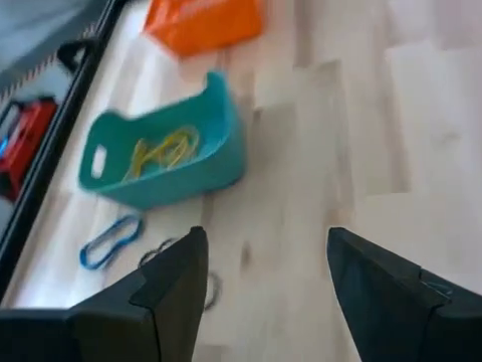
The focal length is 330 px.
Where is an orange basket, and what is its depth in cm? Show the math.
Location: (195, 25)
Edges: (144, 28), (262, 28)
Span in the image = 262 − 144 = 118 px
Actual span ≈ 14.7 cm
Depth = focal length × actual span ÷ span in the image = 330 × 14.7 ÷ 118 = 41.1 cm
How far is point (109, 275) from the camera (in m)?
0.306
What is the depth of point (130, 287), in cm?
6.6
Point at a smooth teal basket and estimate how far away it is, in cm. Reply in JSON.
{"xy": [207, 112], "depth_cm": 32.1}
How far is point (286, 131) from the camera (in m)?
0.309
